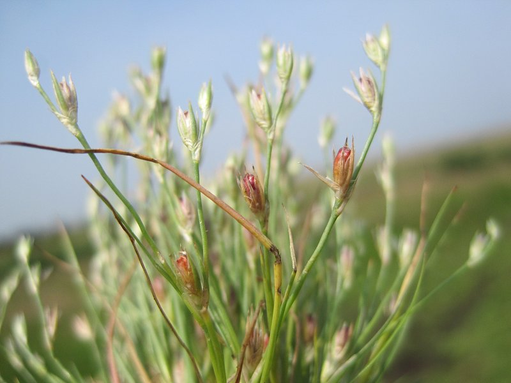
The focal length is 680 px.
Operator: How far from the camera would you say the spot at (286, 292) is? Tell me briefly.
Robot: 7 cm.
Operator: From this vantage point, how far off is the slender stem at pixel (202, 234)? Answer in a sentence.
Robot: I'd say 6 cm.
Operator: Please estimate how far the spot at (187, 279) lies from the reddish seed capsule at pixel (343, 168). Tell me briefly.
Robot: Approximately 2 cm.
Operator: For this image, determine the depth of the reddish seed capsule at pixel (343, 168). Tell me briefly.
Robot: Looks like 6 cm.
